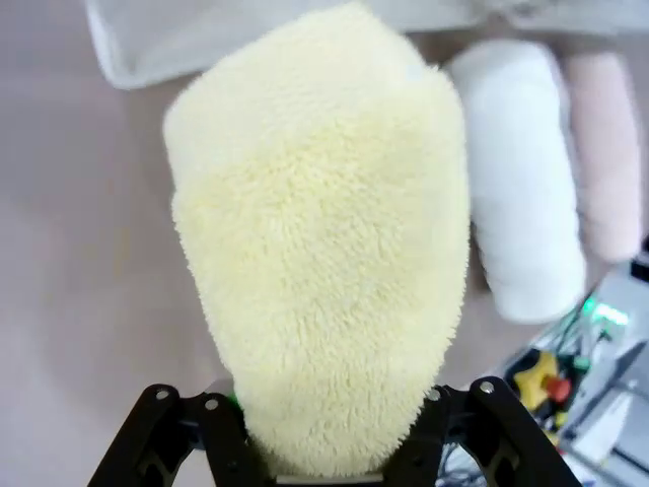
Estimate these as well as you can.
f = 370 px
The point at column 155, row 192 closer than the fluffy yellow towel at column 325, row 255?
Nope.
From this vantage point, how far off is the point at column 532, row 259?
Around 23cm.
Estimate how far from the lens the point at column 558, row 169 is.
Around 21cm.
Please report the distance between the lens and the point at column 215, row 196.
Around 8cm.
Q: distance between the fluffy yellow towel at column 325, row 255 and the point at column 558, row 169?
Around 22cm.
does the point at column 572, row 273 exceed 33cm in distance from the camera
Nope.
